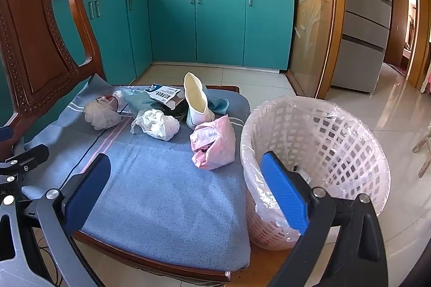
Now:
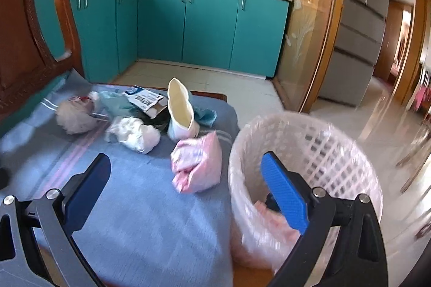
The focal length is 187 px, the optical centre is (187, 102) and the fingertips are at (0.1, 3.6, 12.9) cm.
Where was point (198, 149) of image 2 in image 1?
[213, 130]
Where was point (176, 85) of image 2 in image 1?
[191, 78]
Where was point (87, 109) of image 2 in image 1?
[112, 106]
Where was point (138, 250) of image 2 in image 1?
[162, 223]
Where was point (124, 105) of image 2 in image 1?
[146, 100]
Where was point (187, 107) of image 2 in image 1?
[202, 95]
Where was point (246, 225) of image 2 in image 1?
[258, 194]
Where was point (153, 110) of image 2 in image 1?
[172, 102]
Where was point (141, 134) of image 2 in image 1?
[163, 123]
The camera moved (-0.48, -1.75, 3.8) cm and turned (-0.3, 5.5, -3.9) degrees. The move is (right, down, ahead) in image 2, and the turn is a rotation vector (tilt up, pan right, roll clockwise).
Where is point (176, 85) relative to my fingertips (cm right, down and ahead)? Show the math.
Match in image 1: (191, 78)
Lens distortion: small
Without the rotation = (191, 78) rotated by (0.3, -5.5, 3.9) degrees = (175, 77)
Parallax in y = 77 − 85 = -8 px, too small to triangulate
Depth by eye ≈ 27.7 cm
Right of the camera = (x − centre x) × depth / focal length = (176 − 187) × 27.7 / 187 = -1.6 cm
Down from the camera = (y − centre y) × depth / focal length = (85 − 102) × 27.7 / 187 = -2.5 cm
Offset = (right, down, depth) − fingertips = (-1.6, -2.5, 27.7) − (0.1, 3.6, 12.9) = (-1.7, -6.1, 14.8) cm
Between the fingers? no
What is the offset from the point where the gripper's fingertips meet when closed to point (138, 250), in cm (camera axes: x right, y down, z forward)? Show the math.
Match in image 1: (162, 223)
Lens distortion: too large to triangulate
Depth by eye ≈ 15.0 cm
Right of the camera ≈ -5.3 cm
Down from the camera ≈ 16.2 cm
Offset = (right, down, depth) − fingertips = (-5.3, 16.2, 15.0) − (0.1, 3.6, 12.9) = (-5.4, 12.6, 2.1) cm
Between the fingers? no
